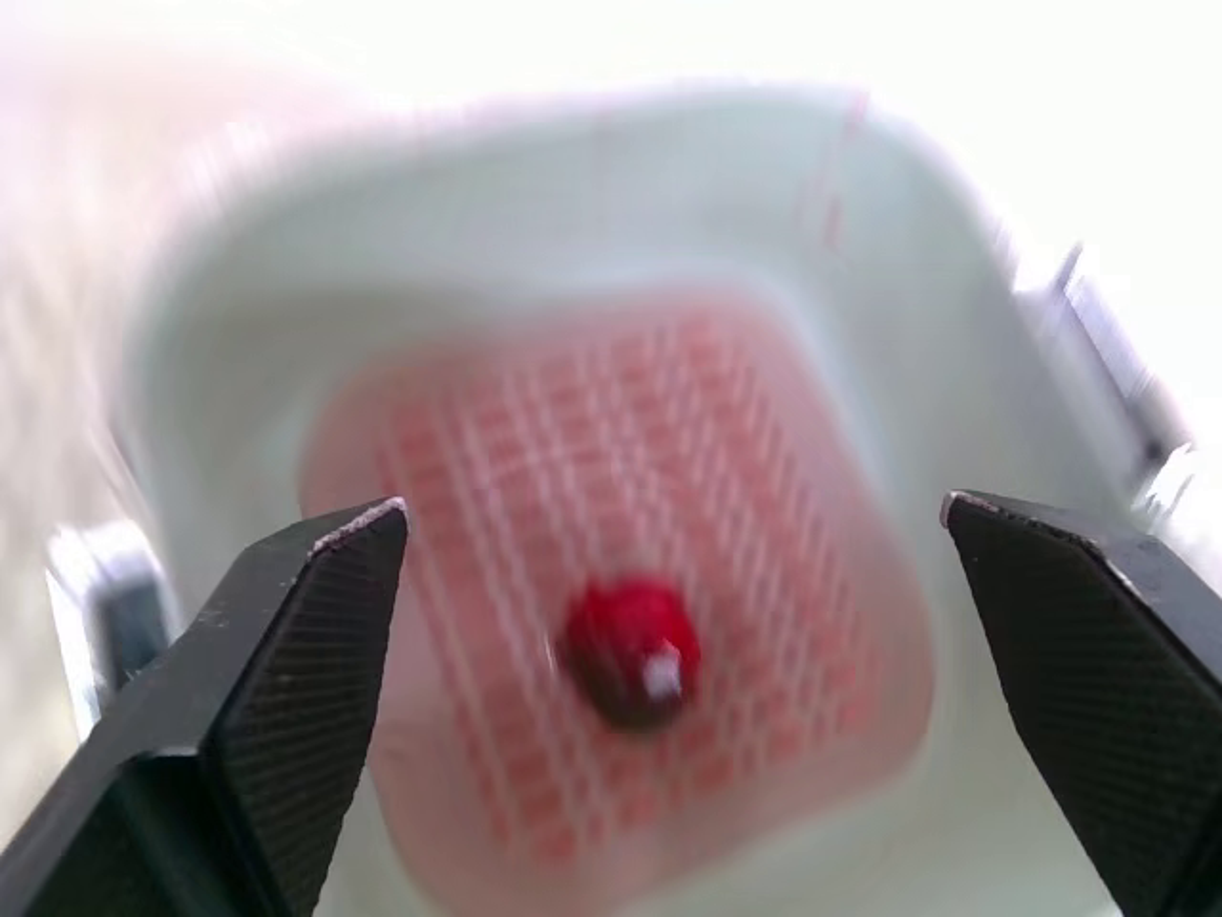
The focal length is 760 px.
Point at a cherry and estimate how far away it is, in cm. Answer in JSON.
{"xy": [625, 644], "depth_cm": 16.7}
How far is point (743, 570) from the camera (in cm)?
17.6
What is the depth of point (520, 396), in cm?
18.2
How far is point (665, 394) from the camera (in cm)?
18.8
